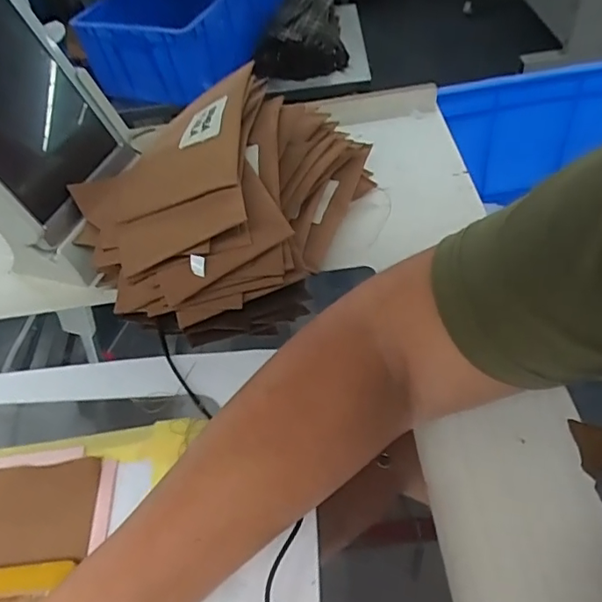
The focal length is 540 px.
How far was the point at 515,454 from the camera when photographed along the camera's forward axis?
1.167 feet

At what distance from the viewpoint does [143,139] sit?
24.38 inches

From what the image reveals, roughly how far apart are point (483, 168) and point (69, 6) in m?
1.825

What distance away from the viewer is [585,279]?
0.219 metres

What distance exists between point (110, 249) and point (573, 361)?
35.1 cm

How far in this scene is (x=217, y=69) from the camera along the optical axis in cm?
132.4

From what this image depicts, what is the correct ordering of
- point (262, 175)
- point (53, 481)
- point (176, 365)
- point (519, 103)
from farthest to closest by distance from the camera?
point (519, 103) > point (262, 175) > point (176, 365) > point (53, 481)

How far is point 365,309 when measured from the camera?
0.286m

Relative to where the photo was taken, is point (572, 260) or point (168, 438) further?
point (168, 438)

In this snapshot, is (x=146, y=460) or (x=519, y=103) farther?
(x=519, y=103)

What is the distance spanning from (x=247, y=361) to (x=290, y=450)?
143 mm

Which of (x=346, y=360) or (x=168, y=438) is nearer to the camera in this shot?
(x=346, y=360)

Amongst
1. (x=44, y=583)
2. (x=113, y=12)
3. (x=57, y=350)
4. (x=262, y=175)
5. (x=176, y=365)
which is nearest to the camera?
(x=44, y=583)

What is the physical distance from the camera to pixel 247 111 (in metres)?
0.464

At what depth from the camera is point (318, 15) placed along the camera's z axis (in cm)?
148.6

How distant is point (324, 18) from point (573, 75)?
3.141ft

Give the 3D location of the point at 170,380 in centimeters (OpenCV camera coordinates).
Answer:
(-9.6, 5.9, 40.2)

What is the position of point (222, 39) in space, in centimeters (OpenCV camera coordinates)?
(-19.0, -63.1, 131.5)

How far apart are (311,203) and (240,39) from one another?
1.024m

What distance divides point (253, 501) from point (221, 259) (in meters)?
0.209

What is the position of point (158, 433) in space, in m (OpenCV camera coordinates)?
(-0.098, 0.092, 0.374)

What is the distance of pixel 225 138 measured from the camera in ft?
1.455

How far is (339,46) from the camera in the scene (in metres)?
1.461
